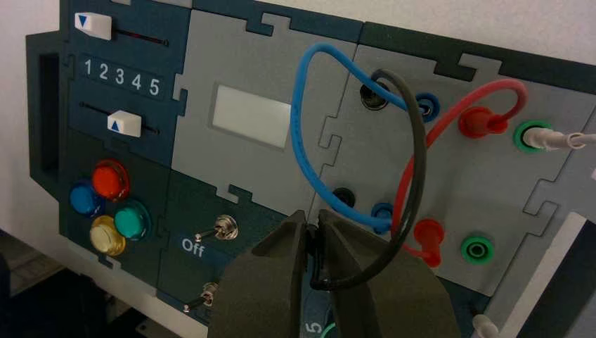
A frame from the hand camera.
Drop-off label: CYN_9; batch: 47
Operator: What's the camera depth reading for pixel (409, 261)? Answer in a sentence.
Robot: Pixel (409, 261) sits 8.2 cm from the camera.
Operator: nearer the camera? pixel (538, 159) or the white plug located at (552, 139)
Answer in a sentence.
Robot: Depth-wise, of pixel (538, 159) and the white plug located at (552, 139), the nearer is the white plug located at (552, 139).
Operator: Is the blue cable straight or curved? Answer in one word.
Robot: Curved
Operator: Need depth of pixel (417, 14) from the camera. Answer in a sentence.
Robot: Along the camera's viewing axis, pixel (417, 14) is 13.3 cm out.
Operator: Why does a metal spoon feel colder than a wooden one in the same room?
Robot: Metal conducts heat away from your hand faster than wood does, so it feels colder even at the same temperature.
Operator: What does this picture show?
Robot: A dark gripper reaches over a panel with coloured buttons, sliders, toggle switches, a small blank display and sockets with blue, red and black cables.
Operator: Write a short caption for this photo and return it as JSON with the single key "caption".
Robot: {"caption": "A robot gripper over a grey and dark panel with coloured cables, buttons and switches"}
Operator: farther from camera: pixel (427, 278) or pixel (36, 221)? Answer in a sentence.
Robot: Between pixel (36, 221) and pixel (427, 278), the one that lies farther from the camera is pixel (36, 221).
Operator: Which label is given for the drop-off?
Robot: The drop-off label is CYN_9.
